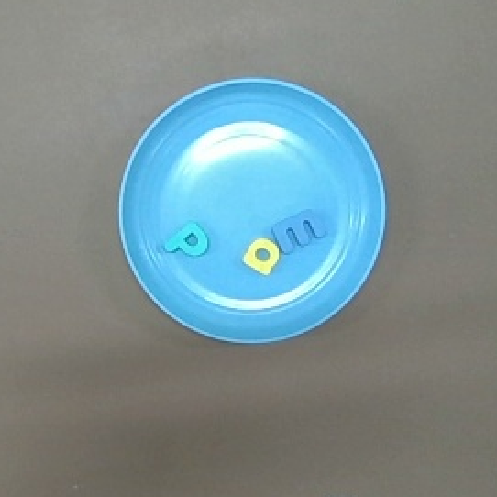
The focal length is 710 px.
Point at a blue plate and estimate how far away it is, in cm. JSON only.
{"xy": [254, 197], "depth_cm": 54.5}
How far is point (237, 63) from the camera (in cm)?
54.1
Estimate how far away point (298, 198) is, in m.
0.542
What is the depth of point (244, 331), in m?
0.539
